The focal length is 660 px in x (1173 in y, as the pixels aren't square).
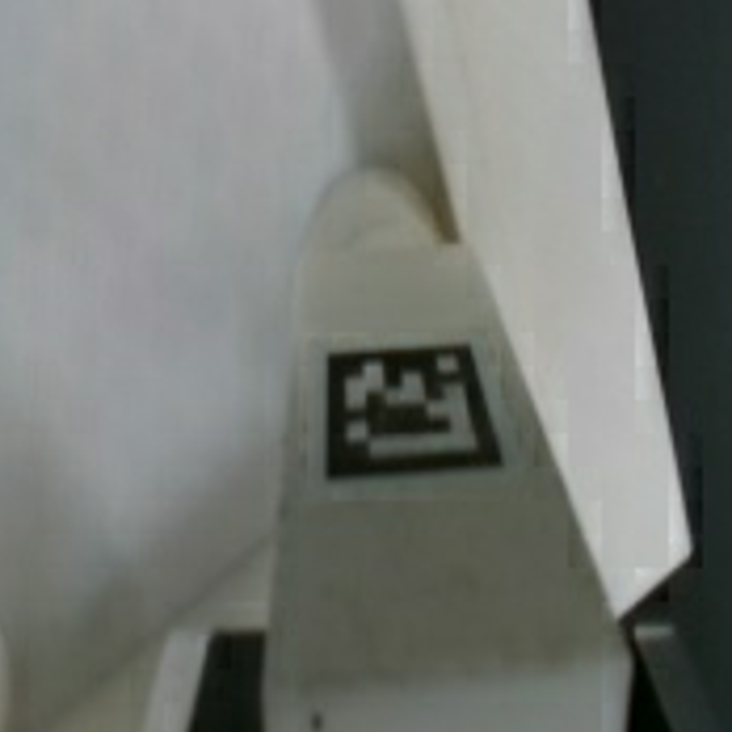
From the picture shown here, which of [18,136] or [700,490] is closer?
[18,136]

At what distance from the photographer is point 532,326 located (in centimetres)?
12.1

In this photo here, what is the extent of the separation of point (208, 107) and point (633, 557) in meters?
0.100

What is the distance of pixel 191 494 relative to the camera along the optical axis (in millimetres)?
154

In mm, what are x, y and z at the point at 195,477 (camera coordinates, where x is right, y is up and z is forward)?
(-39, -14, 153)

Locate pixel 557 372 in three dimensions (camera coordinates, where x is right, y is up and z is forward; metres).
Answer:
(0.036, -0.001, 0.124)

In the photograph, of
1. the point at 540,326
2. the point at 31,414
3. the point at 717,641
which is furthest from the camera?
the point at 717,641

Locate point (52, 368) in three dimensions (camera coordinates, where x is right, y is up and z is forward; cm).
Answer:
(-6.8, 0.0, 14.6)

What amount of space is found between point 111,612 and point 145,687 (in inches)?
0.60

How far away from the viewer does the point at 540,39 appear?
110mm

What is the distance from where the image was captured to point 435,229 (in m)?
0.136

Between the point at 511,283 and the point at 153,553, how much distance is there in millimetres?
91

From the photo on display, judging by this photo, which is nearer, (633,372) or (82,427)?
(633,372)

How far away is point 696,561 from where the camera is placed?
0.550ft

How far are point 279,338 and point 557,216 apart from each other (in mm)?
62

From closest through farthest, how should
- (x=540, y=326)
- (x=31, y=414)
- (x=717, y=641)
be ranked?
(x=540, y=326) → (x=31, y=414) → (x=717, y=641)

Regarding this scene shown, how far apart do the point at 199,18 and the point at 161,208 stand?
2.4 centimetres

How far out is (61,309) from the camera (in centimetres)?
14.3

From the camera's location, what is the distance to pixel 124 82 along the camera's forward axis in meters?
0.133

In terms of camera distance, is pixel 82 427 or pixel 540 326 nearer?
pixel 540 326

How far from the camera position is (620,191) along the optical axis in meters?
0.116

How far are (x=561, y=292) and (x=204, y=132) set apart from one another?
7.3 cm

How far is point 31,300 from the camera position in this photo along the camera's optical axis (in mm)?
142
